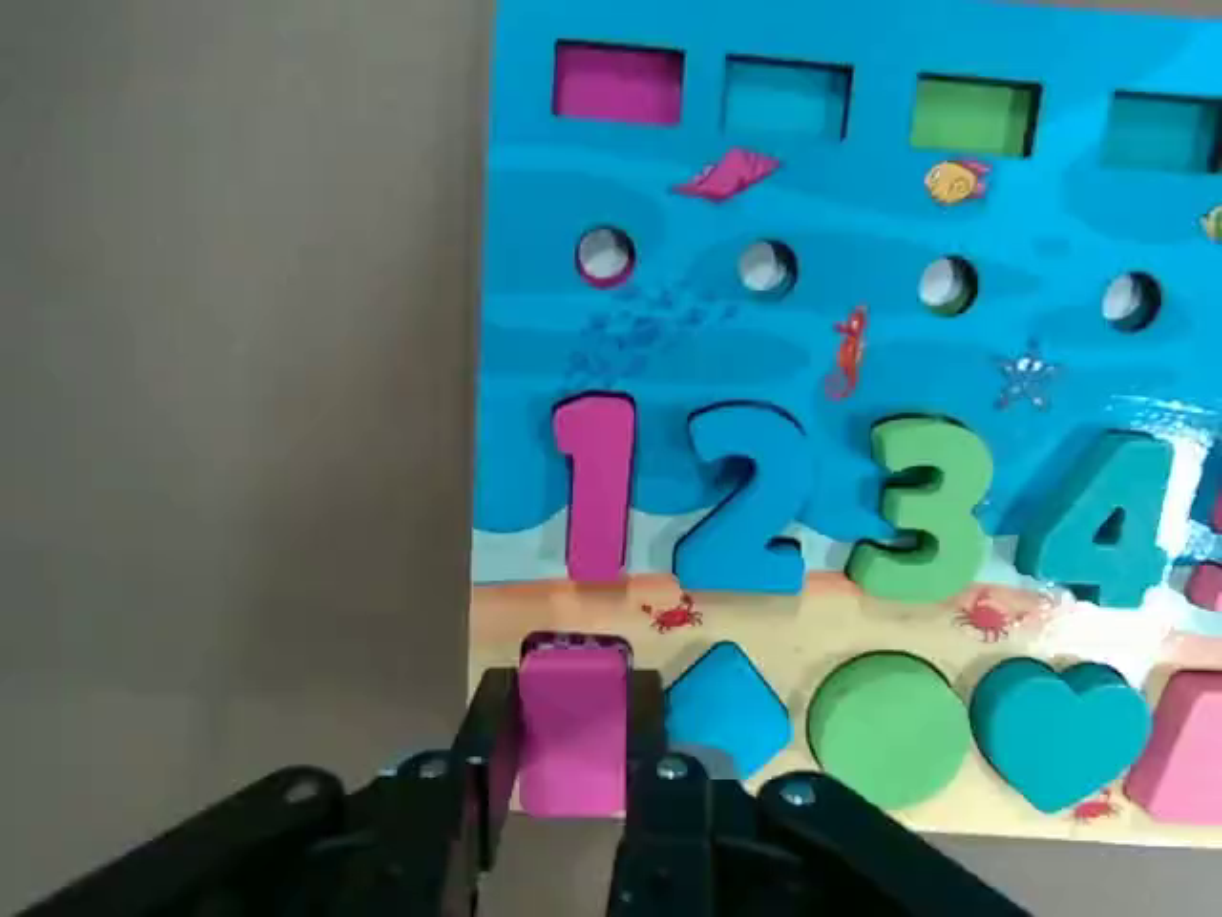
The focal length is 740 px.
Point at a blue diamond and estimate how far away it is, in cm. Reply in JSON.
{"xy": [726, 703], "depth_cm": 15.9}
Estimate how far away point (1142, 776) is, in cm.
16.5
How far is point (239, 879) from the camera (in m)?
0.092
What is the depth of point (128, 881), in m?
0.085
